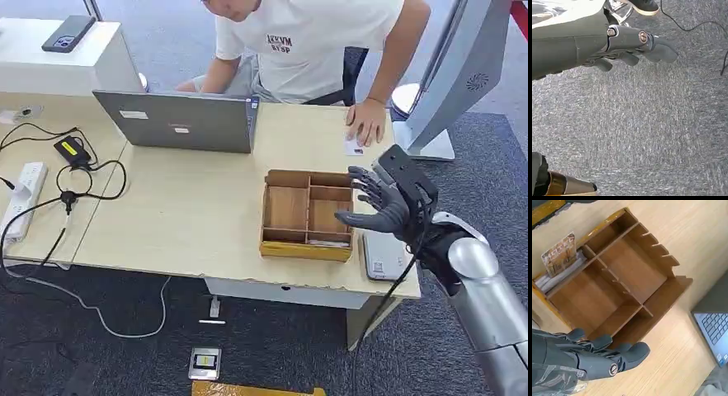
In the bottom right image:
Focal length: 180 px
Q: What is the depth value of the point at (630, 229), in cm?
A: Approximately 30.1cm
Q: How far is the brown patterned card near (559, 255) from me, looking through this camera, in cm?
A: Approximately 23.6cm
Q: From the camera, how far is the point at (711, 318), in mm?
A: Approximately 570mm
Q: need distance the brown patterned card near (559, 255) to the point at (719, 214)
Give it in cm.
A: Approximately 50.7cm
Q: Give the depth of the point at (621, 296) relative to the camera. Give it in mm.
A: Approximately 321mm
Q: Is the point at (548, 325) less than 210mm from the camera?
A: Nope
